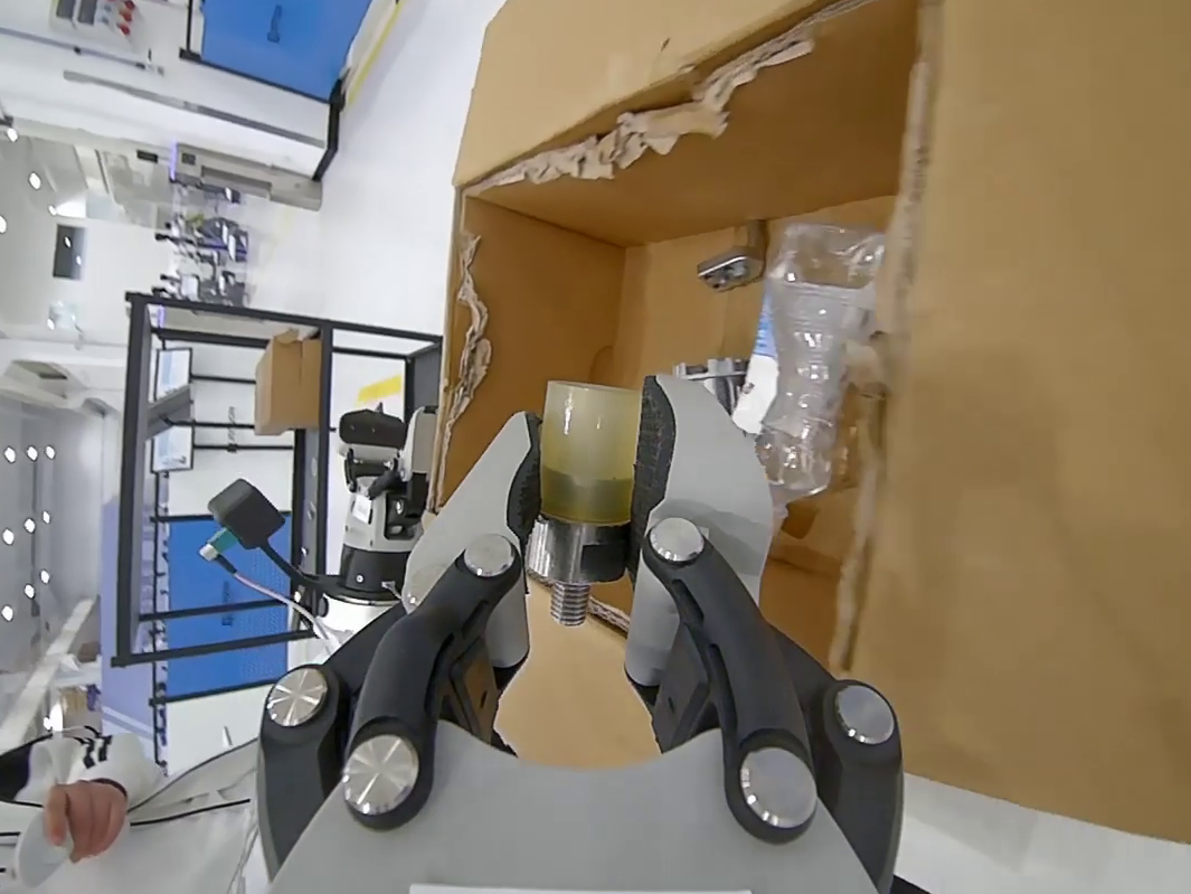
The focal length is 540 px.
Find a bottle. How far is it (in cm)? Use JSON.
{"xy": [821, 274], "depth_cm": 27.6}
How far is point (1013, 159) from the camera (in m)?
0.126
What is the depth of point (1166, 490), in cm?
11.0
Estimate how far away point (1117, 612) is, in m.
0.116
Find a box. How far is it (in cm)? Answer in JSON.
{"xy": [290, 368], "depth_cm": 122.5}
